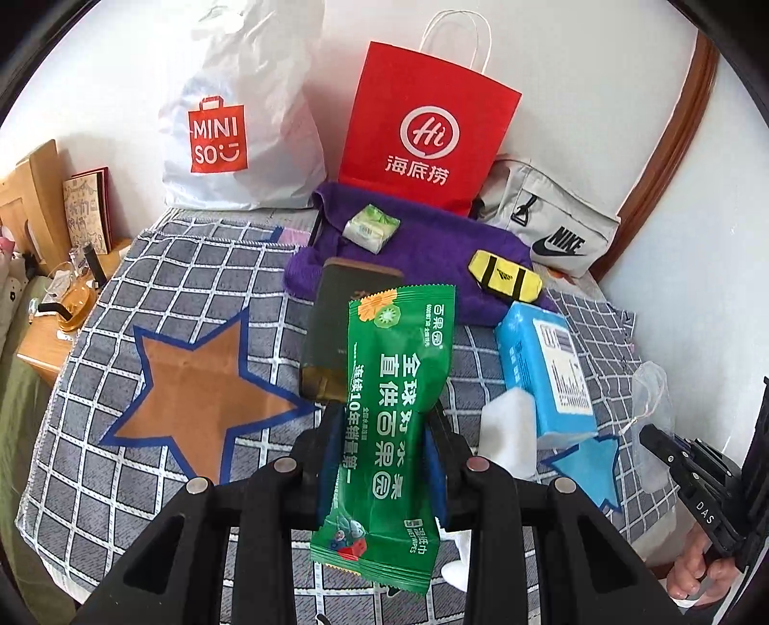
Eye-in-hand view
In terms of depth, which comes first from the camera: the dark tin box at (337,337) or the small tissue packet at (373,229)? The dark tin box
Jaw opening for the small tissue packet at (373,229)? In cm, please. Approx. 5.7 cm
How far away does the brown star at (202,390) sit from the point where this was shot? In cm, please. Approx. 21.9 cm
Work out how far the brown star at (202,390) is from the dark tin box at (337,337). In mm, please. Approx. 130 mm
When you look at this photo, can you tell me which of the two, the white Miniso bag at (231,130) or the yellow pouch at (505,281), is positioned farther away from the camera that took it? The yellow pouch
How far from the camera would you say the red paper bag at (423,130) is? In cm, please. Approx. 34.3 cm
